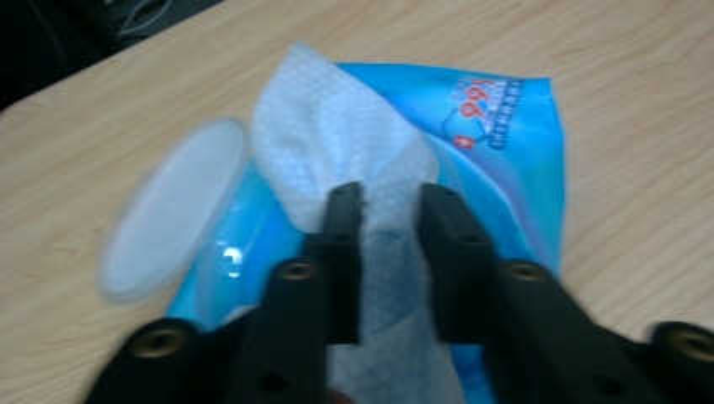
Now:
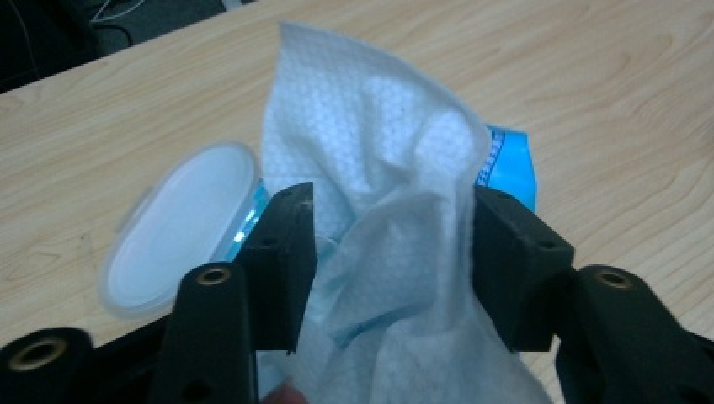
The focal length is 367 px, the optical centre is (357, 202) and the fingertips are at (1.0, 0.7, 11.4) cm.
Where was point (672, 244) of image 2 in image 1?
out of view
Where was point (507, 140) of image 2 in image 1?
[526, 87]
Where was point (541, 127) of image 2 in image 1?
[571, 81]
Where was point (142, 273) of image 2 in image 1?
[133, 257]
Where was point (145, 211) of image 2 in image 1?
[143, 196]
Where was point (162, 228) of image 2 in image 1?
[153, 210]
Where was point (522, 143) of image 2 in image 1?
[545, 90]
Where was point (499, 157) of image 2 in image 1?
[517, 105]
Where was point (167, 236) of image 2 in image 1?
[158, 218]
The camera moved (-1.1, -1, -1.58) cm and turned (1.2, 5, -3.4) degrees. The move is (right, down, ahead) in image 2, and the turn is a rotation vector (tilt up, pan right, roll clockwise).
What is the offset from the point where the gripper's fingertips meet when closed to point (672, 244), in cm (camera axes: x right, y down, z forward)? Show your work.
Match in image 1: out of view, so can't triangulate
Estimated depth ≈ 19.9 cm
Right of the camera ≈ 17.3 cm
Down from the camera ≈ 2.3 cm
Offset = (right, down, depth) − fingertips = (17.3, 2.3, 19.9) − (1.0, 0.7, 11.4) = (16.3, 1.6, 8.5) cm
Between the fingers? no
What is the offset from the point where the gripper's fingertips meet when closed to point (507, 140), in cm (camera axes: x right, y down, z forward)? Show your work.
Match in image 1: (526, 87)
Lens distortion: small
Corrected for the turn = (526, 87) rotated by (-1.2, -5, 3.4) degrees = (494, 108)
Shift in y = 108 − 140 = -32 px
Pixels from centre = 108 − 202 = -94 px
Depth = (focal length × move down − pixels from centre × move ahead) / shift = (367 × (-1) − (-94) × (-1.58)) / (-32) = (-367 − 148.52) / (-32) = -515.52 / (-32) = 16.1 cm
Right of the camera = (x − centre x) × depth / focal length = (507 − 357) × 16.1 / 367 = 6.6 cm
Down from the camera = (y − centre y) × depth / focal length = (140 − 202) × 16.1 / 367 = -2.7 cm
Offset = (right, down, depth) − fingertips = (6.6, -2.7, 16.1) − (1.0, 0.7, 11.4) = (5.6, -3.4, 4.7) cm
Between the fingers? no
